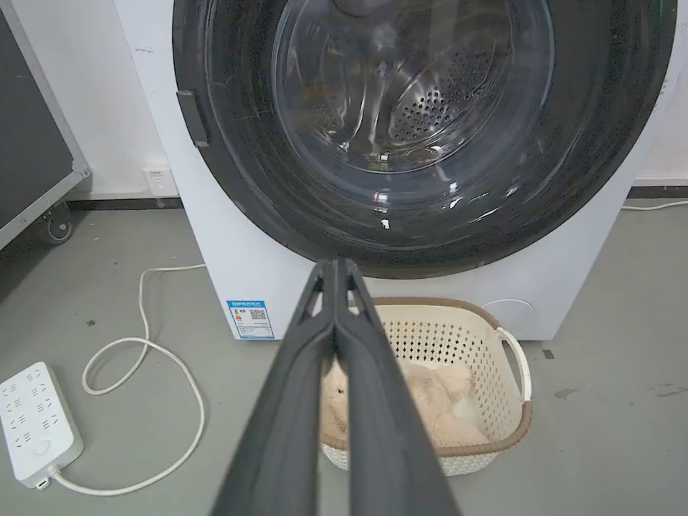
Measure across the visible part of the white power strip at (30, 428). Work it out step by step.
True span ≈ 11.1 cm
Opposite edges: (5, 439), (70, 413)
Apparent span = sqrt((70 - 5)^2 + (439 - 413)^2) = 70 px
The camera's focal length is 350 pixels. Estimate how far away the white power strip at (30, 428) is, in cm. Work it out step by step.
Depth = focal length * true span / apparent span = 350 * 11.1 / 70 = 55.5 cm
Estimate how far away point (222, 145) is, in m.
0.409
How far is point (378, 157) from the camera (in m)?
0.484
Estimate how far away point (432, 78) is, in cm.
42.1
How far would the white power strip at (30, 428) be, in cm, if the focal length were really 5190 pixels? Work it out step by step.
Depth = focal length * true span / apparent span = 5190 * 11.1 / 70 = 823.0 cm
